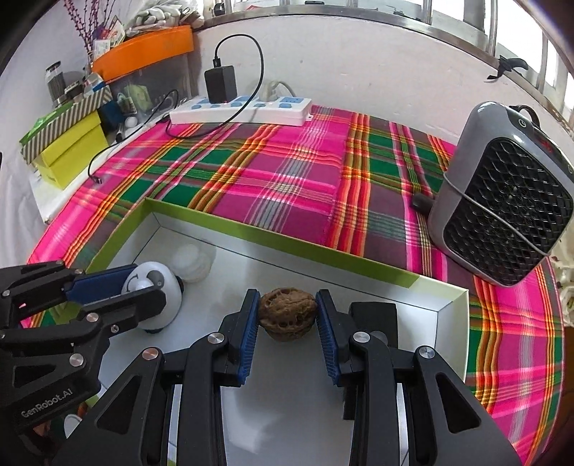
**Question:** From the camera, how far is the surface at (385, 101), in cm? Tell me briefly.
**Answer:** Approximately 33.2cm.

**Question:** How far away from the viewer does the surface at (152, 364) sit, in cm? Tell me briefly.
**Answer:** Depth: 5.8cm.

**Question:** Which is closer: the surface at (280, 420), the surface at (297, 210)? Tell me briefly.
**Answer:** The surface at (280, 420), by the look of it.

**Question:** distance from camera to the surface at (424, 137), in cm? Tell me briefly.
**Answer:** The depth is 29.8cm.

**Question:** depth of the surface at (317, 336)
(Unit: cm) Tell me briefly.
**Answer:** I'd estimate 12.1cm.

